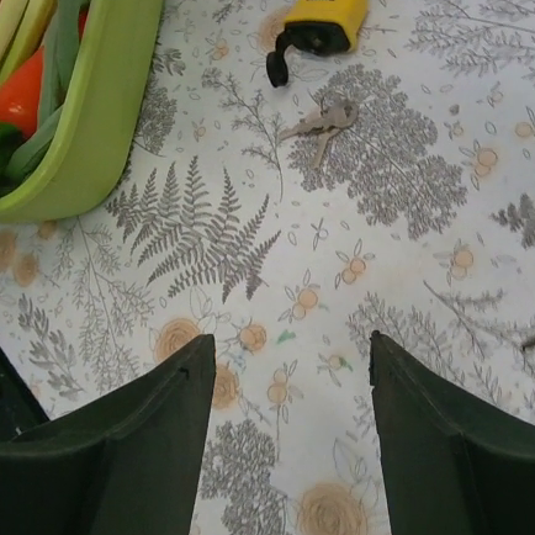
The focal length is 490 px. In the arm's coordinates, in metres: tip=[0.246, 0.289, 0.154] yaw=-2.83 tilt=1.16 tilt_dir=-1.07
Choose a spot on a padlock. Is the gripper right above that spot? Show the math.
Padlock: at (327, 6)
Spot straight below the gripper: (392, 371)
Error right in the picture: about -0.023 m
Error up in the picture: about 0.223 m
Picture right, in the arm's axes = (cos(yaw), sin(yaw)) = (cos(-2.83), sin(-2.83)) = (-0.952, -0.307)
Picture up, in the arm's axes = (-sin(yaw), cos(yaw)) = (0.307, -0.952)
Move = error right * picture right + error up * picture up = -0.023 * (-0.952, -0.307) + 0.223 * (0.307, -0.952) = (0.090, -0.205) m
New position = tip + move = (0.246, 0.289) + (0.090, -0.205) = (0.336, 0.084) m
Length of the move = sqrt(0.090^2 + (-0.205)^2) = 0.224 m
Lined up (within 0.02 m)? 0.224 >= 0.02, so no
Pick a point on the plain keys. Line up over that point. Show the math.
Plain keys: at (321, 120)
Spot straight below the gripper: (392, 371)
Error right in the picture: about -0.037 m
Error up in the picture: about 0.161 m
Picture right, in the arm's axes = (cos(yaw), sin(yaw)) = (cos(-2.83), sin(-2.83)) = (-0.952, -0.307)
Picture up, in the arm's axes = (-sin(yaw), cos(yaw)) = (0.307, -0.952)
Move = error right * picture right + error up * picture up = -0.037 * (-0.952, -0.307) + 0.161 * (0.307, -0.952) = (0.085, -0.142) m
New position = tip + move = (0.246, 0.289) + (0.085, -0.142) = (0.331, 0.147) m
Length of the move = sqrt(0.085^2 + (-0.142)^2) = 0.165 m
Lined up before the move (within 0.02 m)? 0.165 >= 0.02, so no
